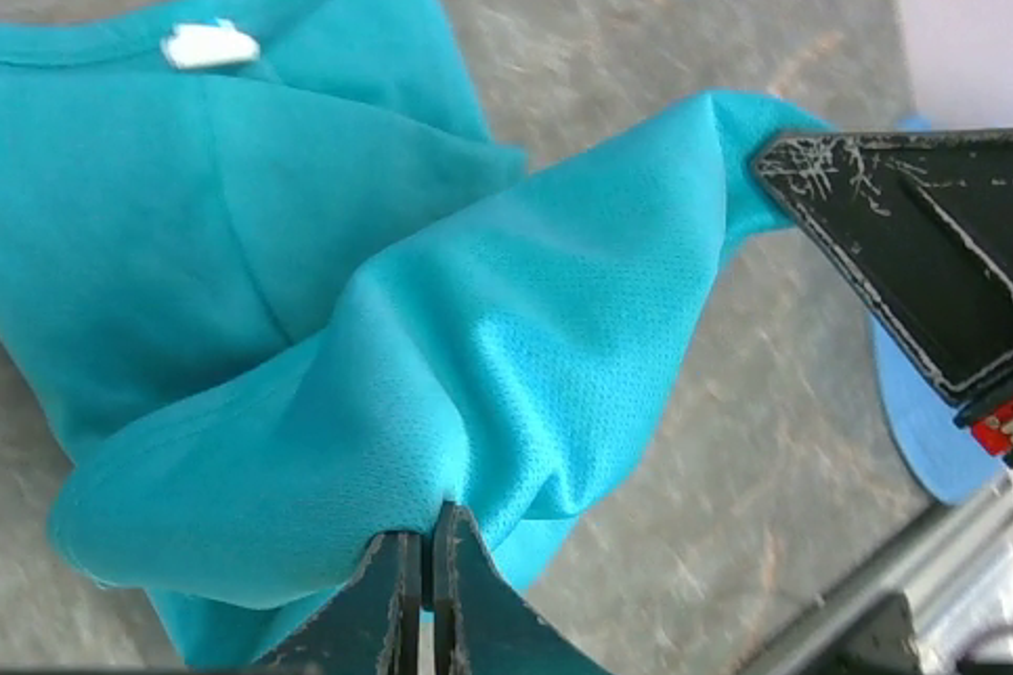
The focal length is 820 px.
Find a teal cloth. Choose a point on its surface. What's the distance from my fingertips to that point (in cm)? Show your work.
Where the fingertips would meet: pixel (430, 527), depth: about 14.9 cm
Teal cloth: pixel (298, 315), depth: about 29.3 cm
Ahead = object depth - fingertip depth = 29.3 - 14.9 = 14.4 cm
Right of the fingertips: about -4.8 cm
Down from the fingertips: about -5.7 cm
Straight-line distance = sqrt(ahead^2 + right^2 + down^2) = sqrt(14.4^2 + (-4.8)^2 + (-5.7)^2) = 16.2 cm
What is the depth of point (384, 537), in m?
0.122
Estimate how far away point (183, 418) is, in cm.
20.2
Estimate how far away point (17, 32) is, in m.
0.254
